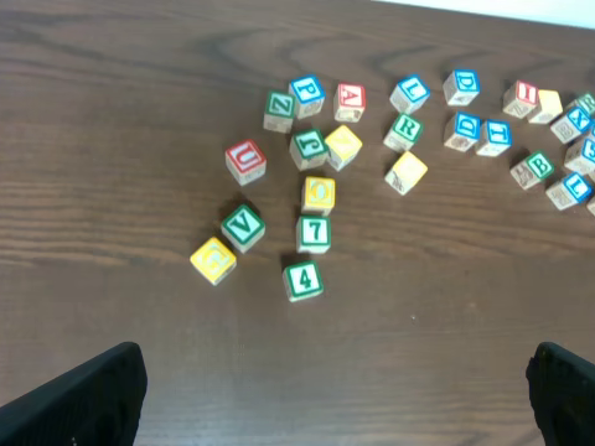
width (the wooden block at <213, 259>) (inches) ... 1.3
depth of the yellow block at <343, 143> (inches) ... 16.8
the wooden block at <213, 259> distance from the yellow block at <343, 143> (inches) ... 7.0
